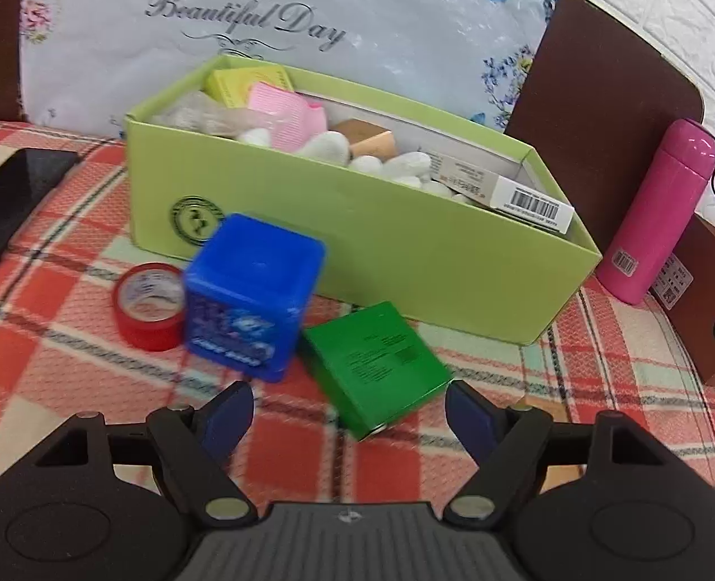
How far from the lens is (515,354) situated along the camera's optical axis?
0.271 metres

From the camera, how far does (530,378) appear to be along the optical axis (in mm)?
261

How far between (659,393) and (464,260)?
0.238 meters

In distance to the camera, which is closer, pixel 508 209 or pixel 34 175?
pixel 508 209

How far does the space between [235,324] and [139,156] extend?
0.355 ft

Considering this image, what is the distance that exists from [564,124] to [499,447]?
344 mm

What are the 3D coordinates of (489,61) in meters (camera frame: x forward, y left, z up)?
(0.294, -0.110, 0.188)

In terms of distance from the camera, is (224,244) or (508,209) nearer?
(224,244)

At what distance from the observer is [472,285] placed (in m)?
0.238

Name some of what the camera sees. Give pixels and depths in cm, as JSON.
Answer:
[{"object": "lime-green open box", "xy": [372, 238], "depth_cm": 21.8}, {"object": "red tape roll", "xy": [148, 305], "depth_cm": 19.0}, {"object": "small green box", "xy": [374, 364], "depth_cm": 20.6}, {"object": "blue cube tin", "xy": [251, 297], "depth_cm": 16.5}, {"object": "floral plastic bag", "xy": [271, 9], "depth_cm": 27.1}, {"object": "pink flask", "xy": [657, 210], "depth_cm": 31.9}]

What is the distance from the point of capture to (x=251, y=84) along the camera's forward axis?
0.876 feet

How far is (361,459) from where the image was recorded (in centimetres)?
18.7

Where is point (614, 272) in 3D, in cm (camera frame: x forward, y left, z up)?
(36.9, -26.4, 1.8)

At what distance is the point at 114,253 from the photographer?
0.227m

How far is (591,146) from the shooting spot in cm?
33.5

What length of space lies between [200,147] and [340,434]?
157 mm

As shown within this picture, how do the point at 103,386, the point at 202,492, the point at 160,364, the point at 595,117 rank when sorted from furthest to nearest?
the point at 595,117 > the point at 160,364 > the point at 103,386 > the point at 202,492

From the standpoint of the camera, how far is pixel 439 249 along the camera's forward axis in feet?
0.722
